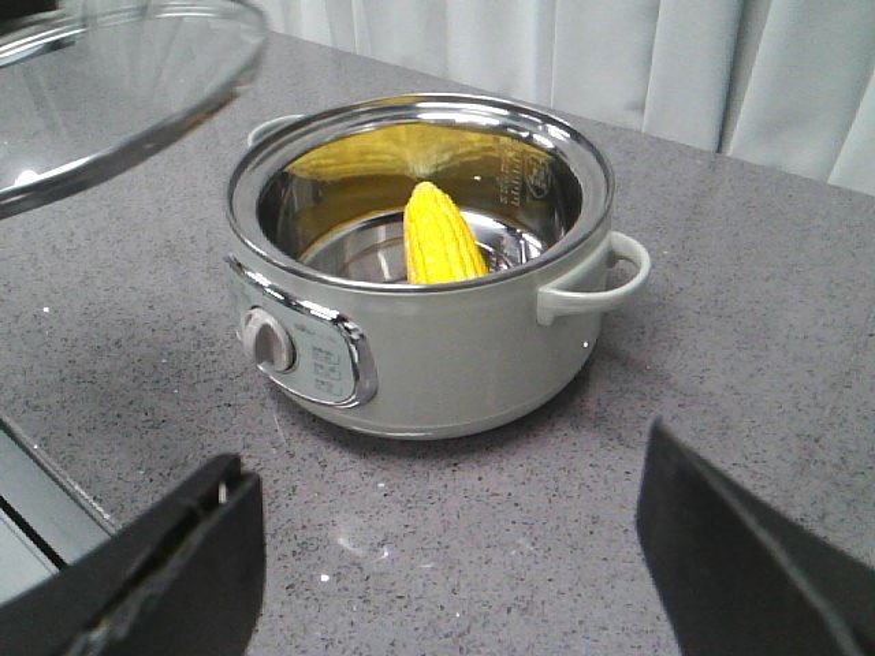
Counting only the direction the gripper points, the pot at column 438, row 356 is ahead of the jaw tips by 22.7 cm.
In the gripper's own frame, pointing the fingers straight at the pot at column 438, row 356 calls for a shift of 0.2 cm left and 7.5 cm down.
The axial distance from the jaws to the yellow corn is 32.9 cm.
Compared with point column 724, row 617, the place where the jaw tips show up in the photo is higher.
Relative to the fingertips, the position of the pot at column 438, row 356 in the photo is higher.
